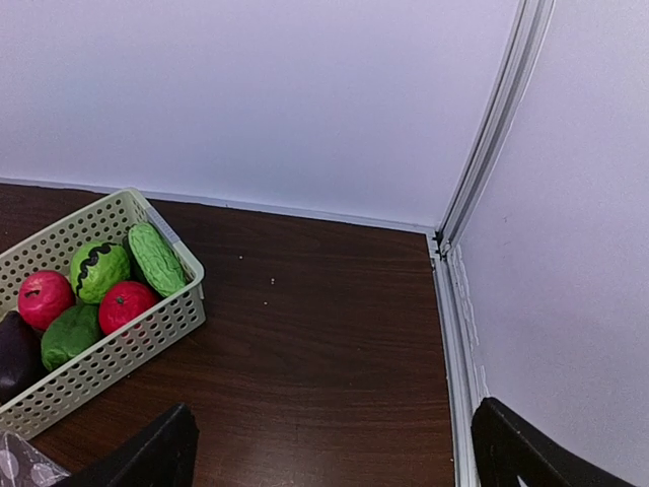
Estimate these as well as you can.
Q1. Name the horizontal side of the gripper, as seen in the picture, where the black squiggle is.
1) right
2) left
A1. 2

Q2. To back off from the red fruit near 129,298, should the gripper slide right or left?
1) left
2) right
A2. 2

